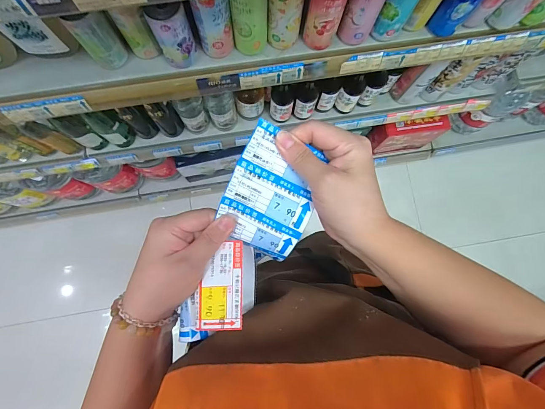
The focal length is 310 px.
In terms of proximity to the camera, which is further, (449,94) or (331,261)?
(449,94)

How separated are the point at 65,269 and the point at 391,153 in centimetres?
154.7

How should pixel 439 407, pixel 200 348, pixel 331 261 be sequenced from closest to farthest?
1. pixel 439 407
2. pixel 200 348
3. pixel 331 261

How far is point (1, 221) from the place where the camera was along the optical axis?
1135 millimetres

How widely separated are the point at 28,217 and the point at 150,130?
2.364ft

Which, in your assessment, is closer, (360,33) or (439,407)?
(439,407)

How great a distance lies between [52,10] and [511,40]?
742 mm

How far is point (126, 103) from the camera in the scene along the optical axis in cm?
61.3

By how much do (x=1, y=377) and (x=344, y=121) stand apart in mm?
1714

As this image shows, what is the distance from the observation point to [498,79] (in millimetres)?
851

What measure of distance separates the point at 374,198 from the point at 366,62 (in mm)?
415

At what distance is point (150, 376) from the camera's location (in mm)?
297

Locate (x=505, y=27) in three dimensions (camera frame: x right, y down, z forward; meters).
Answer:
(0.420, -0.319, 0.553)

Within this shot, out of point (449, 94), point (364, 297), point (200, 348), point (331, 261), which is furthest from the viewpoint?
point (449, 94)

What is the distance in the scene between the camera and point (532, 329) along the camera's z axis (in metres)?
0.265

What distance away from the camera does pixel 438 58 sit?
1.916ft

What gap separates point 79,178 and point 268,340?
1.009 metres

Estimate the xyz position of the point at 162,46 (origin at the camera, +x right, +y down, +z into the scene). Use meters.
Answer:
(-0.175, -0.251, 0.489)

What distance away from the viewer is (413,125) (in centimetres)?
102.2

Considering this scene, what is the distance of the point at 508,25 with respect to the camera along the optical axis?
547 millimetres

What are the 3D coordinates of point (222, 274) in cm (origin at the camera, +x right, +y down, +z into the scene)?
(-4.6, 6.5, 28.5)

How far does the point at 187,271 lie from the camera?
0.886 feet

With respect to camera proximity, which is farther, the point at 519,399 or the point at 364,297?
the point at 364,297
